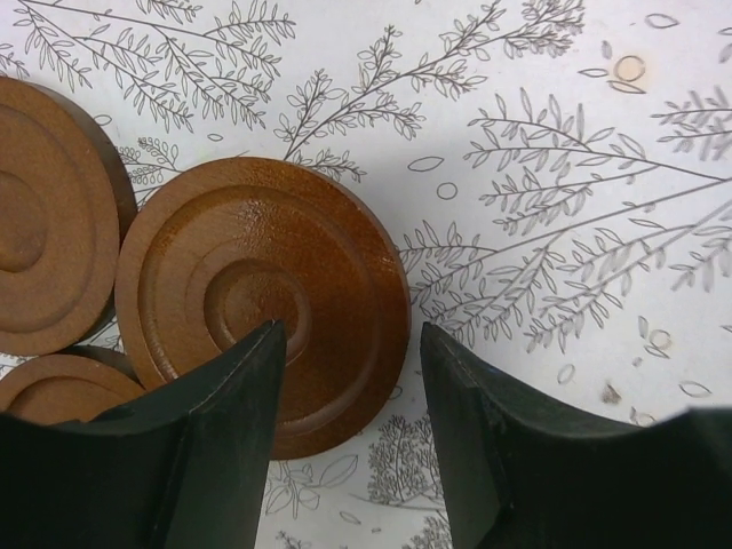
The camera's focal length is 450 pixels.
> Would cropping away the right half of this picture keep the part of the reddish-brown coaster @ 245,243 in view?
yes
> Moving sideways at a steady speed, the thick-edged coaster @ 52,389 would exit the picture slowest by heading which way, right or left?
right
